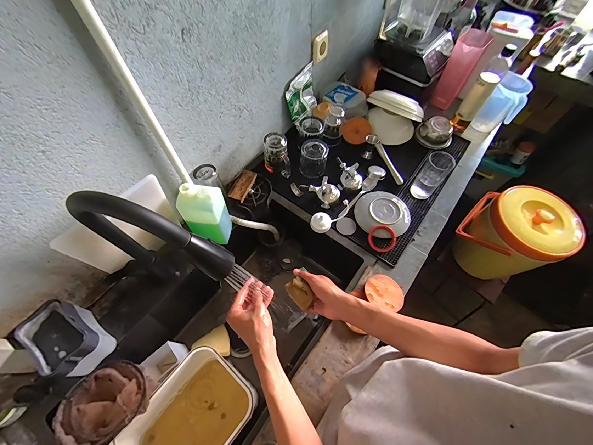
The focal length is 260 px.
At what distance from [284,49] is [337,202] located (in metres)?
0.452

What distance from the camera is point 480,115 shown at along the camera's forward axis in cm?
106.4

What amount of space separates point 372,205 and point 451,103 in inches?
30.06

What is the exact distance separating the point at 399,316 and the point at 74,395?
674mm

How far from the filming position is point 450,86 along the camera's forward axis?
3.470 ft

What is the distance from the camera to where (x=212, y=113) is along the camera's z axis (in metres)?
0.639

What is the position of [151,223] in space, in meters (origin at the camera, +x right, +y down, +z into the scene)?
(-0.190, 0.001, 0.344)

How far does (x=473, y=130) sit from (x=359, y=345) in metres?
0.948

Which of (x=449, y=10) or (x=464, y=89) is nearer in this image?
(x=449, y=10)

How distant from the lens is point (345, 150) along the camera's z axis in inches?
36.86

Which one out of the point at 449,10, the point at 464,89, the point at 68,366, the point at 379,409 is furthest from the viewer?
the point at 464,89

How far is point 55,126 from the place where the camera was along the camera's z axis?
1.307 ft

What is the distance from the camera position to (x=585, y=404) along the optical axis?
206mm

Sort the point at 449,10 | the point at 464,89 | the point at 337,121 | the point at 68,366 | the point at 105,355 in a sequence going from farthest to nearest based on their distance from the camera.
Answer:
the point at 464,89 → the point at 449,10 → the point at 337,121 → the point at 105,355 → the point at 68,366

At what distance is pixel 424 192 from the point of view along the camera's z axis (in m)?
0.819

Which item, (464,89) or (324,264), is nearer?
(324,264)

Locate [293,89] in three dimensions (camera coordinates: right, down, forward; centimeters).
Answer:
(-1.1, -42.9, 84.9)

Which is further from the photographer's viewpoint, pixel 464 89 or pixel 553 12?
pixel 553 12

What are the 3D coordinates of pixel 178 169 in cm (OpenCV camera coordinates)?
(-27.5, -12.3, 61.0)

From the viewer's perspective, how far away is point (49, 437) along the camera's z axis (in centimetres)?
52.5

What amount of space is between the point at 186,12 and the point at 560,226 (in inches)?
53.32

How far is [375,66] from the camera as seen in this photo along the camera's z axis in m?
0.950

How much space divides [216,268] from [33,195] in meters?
0.317
